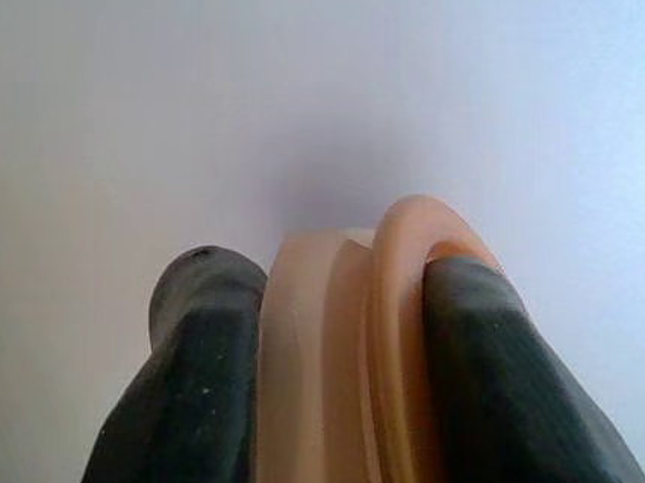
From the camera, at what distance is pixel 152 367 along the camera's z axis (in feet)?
0.214

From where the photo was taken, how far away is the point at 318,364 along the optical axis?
74 mm

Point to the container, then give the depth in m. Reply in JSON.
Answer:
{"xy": [332, 405], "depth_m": 0.070}

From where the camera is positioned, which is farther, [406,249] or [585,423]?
[406,249]

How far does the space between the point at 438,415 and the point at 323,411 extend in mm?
13

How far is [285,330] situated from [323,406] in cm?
1.2

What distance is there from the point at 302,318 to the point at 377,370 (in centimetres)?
1.4

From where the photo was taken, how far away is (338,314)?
0.080m

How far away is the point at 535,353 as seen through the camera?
6.4cm

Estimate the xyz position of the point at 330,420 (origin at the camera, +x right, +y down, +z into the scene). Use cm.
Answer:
(0.1, 2.0, 6.9)

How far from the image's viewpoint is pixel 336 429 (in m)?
0.068

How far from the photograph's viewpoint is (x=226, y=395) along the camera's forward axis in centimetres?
6.0

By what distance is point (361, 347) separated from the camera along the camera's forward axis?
0.245 ft

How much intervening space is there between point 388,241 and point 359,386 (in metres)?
0.024

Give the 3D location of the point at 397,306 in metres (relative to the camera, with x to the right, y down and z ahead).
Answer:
(0.009, 0.008, 0.076)

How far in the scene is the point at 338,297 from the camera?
0.082m
